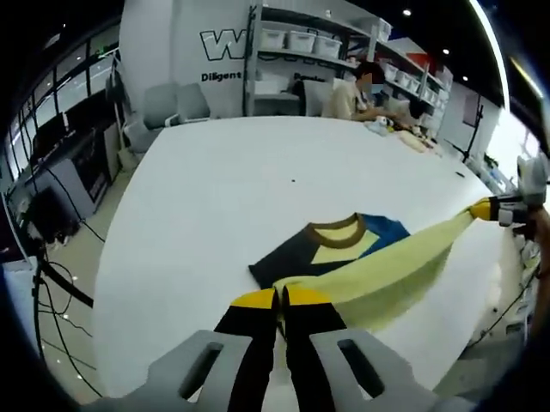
Input: In terms of distance to the camera, which is greater: the surface at (312, 272) or the surface at (361, 69)?
Output: the surface at (361, 69)
Input: Which of these two is further from the camera: the surface at (372, 127), the white table near (215, 181)?
Output: the surface at (372, 127)
Input: Distance from camera: which is greater, the shirt near (344, 248) or the surface at (312, 89)?
Output: the surface at (312, 89)
Input: Is it the surface at (144, 120) or the surface at (417, 180) that's closer to the camera?
Output: the surface at (417, 180)
